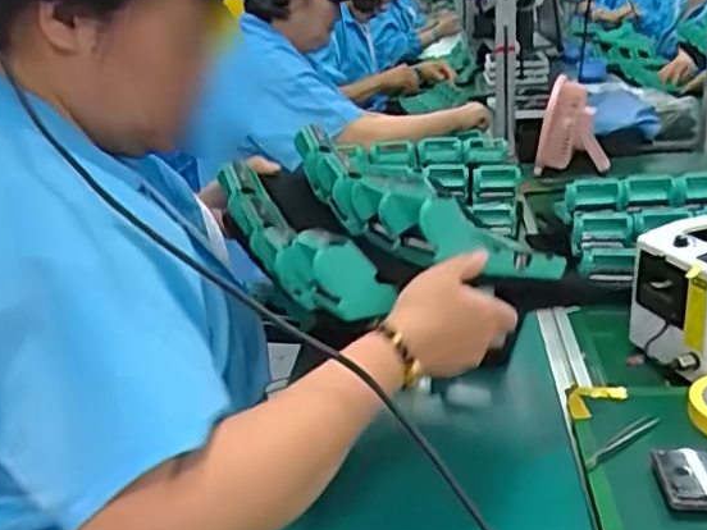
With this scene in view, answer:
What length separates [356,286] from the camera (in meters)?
0.620

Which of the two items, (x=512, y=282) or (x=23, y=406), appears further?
(x=512, y=282)

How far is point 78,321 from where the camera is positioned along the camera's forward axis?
51.3cm

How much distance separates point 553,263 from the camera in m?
0.688

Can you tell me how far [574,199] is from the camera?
3.530 feet

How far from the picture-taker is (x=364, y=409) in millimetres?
514

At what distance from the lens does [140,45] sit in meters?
0.617

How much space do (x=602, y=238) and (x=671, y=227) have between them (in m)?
0.192

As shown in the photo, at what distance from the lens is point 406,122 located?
5.524 feet

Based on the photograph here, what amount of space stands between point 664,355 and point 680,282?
0.084 meters

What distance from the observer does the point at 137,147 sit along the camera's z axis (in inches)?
28.39

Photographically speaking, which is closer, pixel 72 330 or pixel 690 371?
pixel 72 330

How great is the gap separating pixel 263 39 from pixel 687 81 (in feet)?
5.354

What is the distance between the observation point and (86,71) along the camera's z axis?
0.630 meters

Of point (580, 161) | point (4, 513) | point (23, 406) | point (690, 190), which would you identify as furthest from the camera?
point (580, 161)

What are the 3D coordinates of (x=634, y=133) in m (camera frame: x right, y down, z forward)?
(0.663, -0.310, 1.737)

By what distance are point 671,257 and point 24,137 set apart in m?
0.647

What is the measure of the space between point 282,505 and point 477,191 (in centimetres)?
87.3

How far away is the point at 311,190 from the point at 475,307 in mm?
313

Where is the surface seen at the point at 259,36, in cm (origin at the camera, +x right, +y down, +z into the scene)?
(-20.1, -49.1, 163.0)

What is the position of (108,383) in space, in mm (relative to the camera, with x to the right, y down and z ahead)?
(-163, 79, 508)

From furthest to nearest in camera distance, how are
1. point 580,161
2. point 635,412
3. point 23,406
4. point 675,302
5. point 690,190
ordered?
point 580,161 → point 690,190 → point 675,302 → point 635,412 → point 23,406

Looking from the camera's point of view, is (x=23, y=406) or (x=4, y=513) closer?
(x=23, y=406)
